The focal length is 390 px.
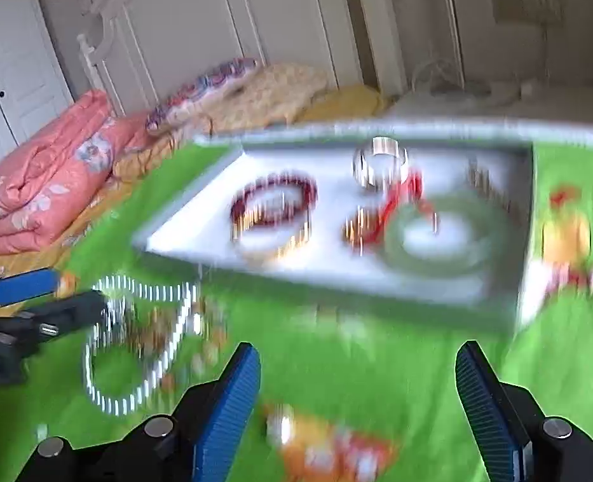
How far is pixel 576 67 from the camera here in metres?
0.72

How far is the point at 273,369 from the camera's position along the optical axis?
205mm

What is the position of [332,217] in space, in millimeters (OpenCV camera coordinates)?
(27, -18, 299)

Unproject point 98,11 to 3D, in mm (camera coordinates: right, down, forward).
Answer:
(-928, -1015, 1374)

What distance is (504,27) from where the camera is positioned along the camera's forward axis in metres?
0.77

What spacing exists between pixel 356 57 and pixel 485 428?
3.595 ft

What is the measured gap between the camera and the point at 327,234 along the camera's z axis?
28.3 centimetres

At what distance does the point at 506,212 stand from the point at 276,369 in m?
0.17

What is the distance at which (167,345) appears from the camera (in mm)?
229

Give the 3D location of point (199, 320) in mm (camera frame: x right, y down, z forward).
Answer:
(-63, 50, 245)

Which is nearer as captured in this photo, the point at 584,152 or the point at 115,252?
the point at 584,152

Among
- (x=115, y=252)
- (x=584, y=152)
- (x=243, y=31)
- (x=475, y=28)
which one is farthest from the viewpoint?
(x=243, y=31)

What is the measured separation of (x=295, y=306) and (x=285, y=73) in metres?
0.96

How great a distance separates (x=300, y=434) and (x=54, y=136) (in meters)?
1.22

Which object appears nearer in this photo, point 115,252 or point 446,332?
point 446,332

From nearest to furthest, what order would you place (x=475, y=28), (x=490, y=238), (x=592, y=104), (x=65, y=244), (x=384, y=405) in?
(x=384, y=405) < (x=490, y=238) < (x=592, y=104) < (x=475, y=28) < (x=65, y=244)

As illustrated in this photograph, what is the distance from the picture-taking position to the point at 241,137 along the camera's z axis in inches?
20.89

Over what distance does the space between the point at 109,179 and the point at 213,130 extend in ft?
1.73

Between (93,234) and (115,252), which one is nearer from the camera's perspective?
(115,252)

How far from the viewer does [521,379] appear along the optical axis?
0.492ft

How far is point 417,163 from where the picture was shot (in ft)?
1.03

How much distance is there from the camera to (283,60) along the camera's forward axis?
3.705ft

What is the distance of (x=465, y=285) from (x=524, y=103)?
717 mm
